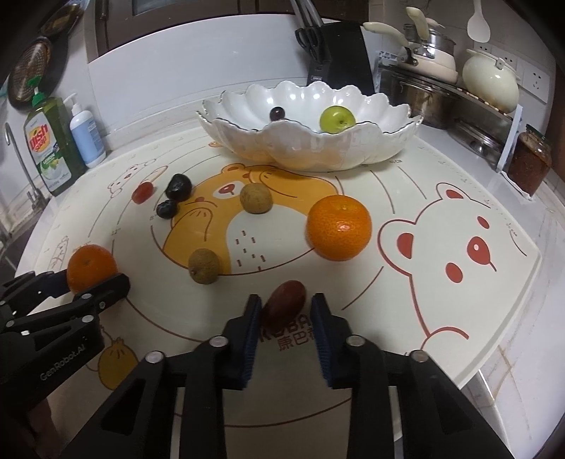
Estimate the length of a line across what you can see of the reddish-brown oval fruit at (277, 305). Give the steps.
Real size ≈ 1.9 cm
Endpoints: (268, 298), (295, 318)
Size in the image = √((295 - 268)² + (318 - 298)²) = 34 px
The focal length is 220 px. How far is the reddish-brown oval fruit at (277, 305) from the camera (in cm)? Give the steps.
Depth = focal length × real size / size in the image = 220 × 1.9 / 34 = 12.3 cm
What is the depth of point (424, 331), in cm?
11.2
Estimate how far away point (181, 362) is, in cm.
6.8
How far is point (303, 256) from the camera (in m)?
0.155
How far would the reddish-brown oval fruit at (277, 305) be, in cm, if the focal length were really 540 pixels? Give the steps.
Depth = focal length × real size / size in the image = 540 × 1.9 / 34 = 30.2 cm
